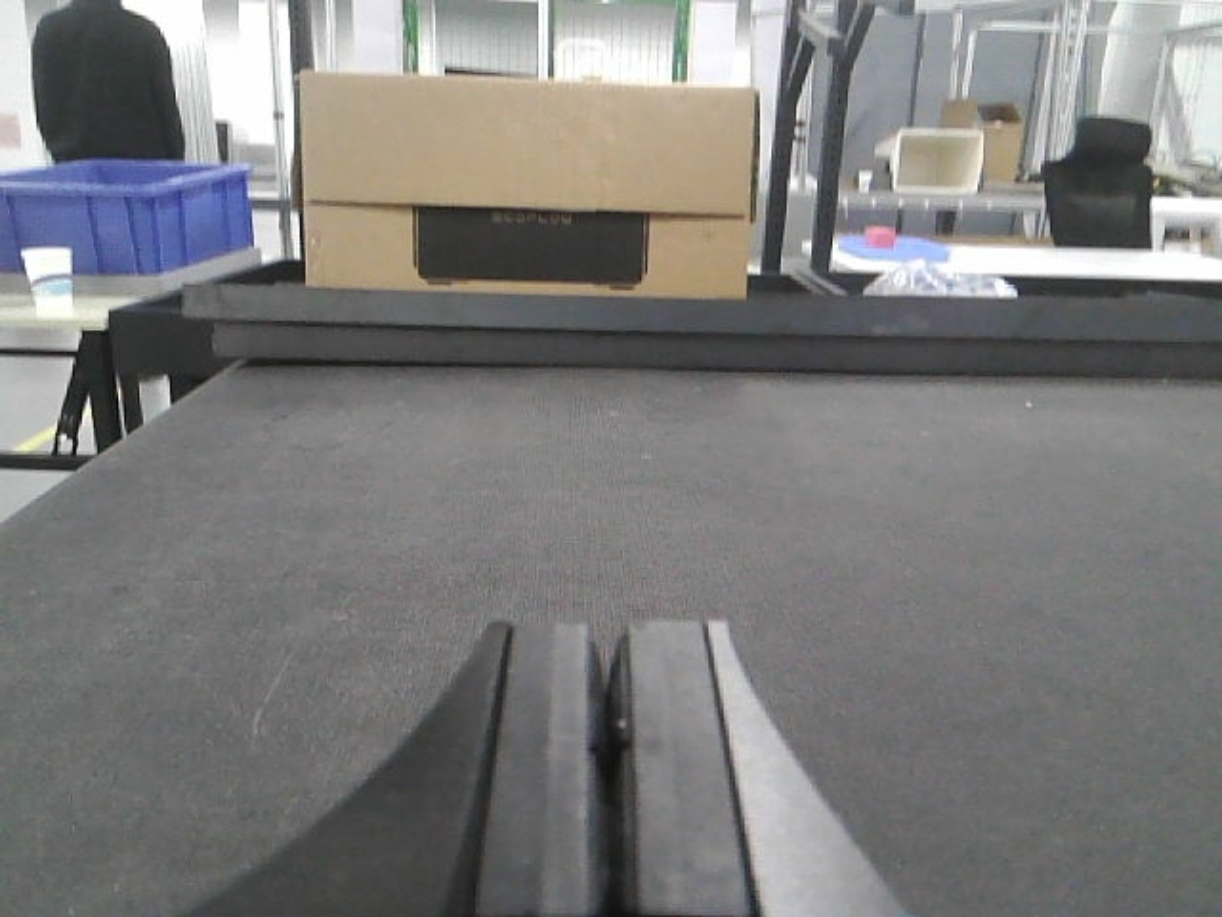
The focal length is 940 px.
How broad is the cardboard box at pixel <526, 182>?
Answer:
About 20.7 cm.
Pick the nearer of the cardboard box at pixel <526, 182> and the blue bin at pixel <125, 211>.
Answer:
The cardboard box.
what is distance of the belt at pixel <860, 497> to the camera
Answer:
About 65.3 cm.
